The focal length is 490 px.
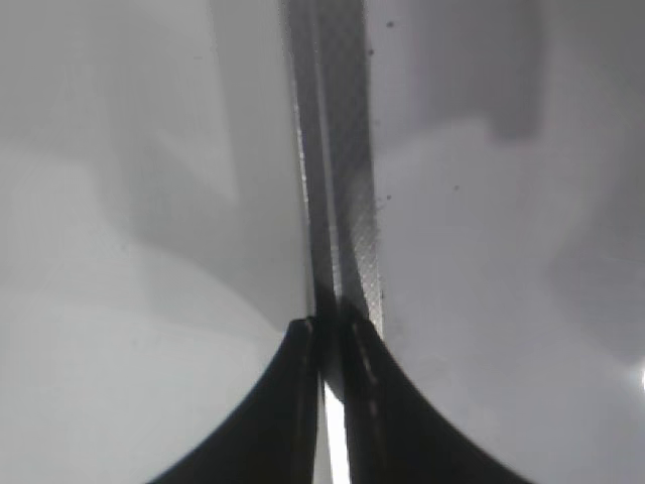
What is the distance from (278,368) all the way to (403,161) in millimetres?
65

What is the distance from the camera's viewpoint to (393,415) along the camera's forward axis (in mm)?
77

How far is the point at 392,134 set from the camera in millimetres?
127

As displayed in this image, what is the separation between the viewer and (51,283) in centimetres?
13.5

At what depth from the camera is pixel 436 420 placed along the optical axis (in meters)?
0.077

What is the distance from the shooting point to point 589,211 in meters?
0.141

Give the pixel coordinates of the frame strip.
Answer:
(342, 151)

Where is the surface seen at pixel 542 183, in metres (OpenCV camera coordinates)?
(0.061, -0.012, 0.139)

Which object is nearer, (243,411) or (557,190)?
(243,411)

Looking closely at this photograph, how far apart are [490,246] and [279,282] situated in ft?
0.198

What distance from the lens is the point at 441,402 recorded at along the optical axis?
15.4 cm

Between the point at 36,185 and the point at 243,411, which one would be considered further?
the point at 36,185

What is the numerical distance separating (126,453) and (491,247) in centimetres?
12.5

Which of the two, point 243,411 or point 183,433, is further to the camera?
point 183,433

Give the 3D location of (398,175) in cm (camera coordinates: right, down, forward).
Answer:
(2.0, -1.3, 13.0)

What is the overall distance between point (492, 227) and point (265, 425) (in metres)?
0.091

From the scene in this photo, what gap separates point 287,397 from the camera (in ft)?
0.272

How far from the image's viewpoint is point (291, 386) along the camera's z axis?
86 millimetres
